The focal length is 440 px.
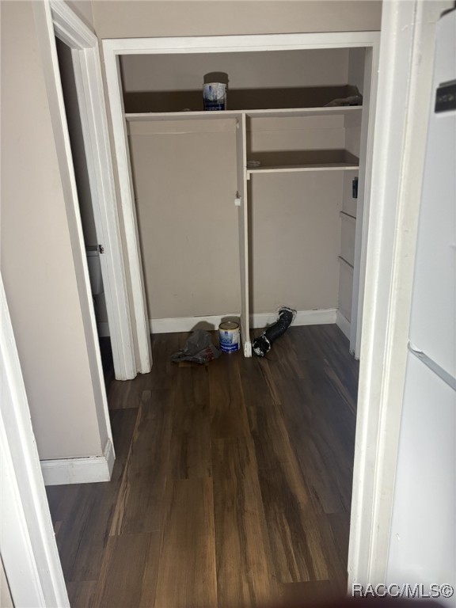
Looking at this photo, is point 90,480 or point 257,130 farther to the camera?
point 257,130

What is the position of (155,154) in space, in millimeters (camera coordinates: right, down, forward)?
(-528, -1088, 3225)

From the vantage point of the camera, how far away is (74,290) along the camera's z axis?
175cm

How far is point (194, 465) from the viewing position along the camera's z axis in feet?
7.02

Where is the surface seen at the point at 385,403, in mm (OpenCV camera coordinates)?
(393, 247, 1100)

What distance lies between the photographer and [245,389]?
2.80 m

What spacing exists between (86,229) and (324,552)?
8.82 ft

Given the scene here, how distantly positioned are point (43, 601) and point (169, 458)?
106cm

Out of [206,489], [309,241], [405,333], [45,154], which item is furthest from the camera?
[309,241]

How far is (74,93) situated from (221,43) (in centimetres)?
130

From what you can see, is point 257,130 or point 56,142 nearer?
point 56,142

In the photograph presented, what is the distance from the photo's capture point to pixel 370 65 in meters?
2.57

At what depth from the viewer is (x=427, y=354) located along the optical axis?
0.94 metres

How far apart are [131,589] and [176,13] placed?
268 cm

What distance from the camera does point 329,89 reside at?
10.4 feet

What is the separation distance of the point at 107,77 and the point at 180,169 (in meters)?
0.93

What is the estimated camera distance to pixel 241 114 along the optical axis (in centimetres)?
273

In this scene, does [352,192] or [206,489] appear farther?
[352,192]

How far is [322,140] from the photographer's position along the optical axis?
328 cm

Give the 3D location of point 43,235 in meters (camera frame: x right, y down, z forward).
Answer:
(-0.70, -0.26, 1.67)

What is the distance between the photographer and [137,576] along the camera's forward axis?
158 cm

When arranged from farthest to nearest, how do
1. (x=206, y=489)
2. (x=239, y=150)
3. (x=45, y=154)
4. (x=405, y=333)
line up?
(x=239, y=150) → (x=206, y=489) → (x=45, y=154) → (x=405, y=333)

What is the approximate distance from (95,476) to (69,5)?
2079 mm
